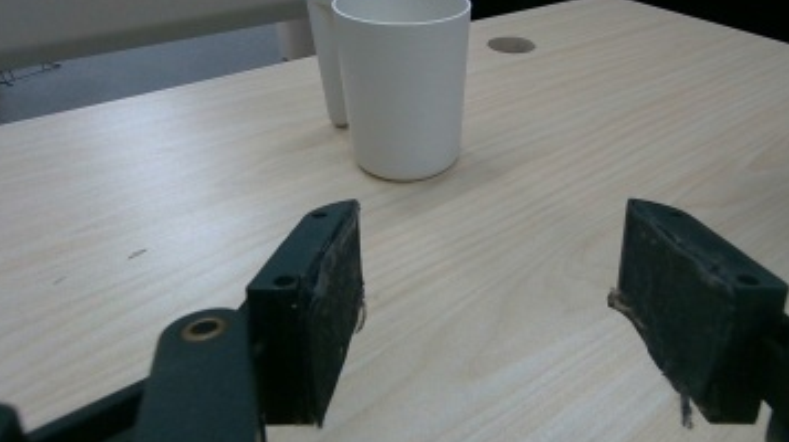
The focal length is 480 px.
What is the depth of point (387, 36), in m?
0.231
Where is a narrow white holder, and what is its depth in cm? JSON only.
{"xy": [323, 43], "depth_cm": 30.3}
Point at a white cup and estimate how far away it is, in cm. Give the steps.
Position in the image: (403, 76)
Edges: (343, 82), (465, 82)
Span in pixels = 465 - 343 = 122 px
Physical span ≈ 6.7 cm
Distance from the camera = focal length * physical span / span in pixels = 480 * 6.7 / 122 = 26.4 cm
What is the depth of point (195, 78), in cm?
197.4
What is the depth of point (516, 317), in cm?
21.1
